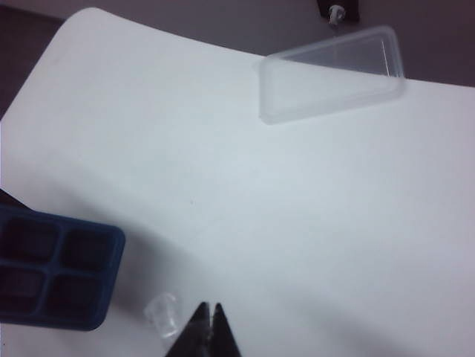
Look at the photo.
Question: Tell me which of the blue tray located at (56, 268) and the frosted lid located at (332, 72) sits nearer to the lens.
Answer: the blue tray

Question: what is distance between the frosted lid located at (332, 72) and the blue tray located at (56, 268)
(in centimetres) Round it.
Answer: around 26 cm

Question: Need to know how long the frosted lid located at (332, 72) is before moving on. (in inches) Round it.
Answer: around 5 in

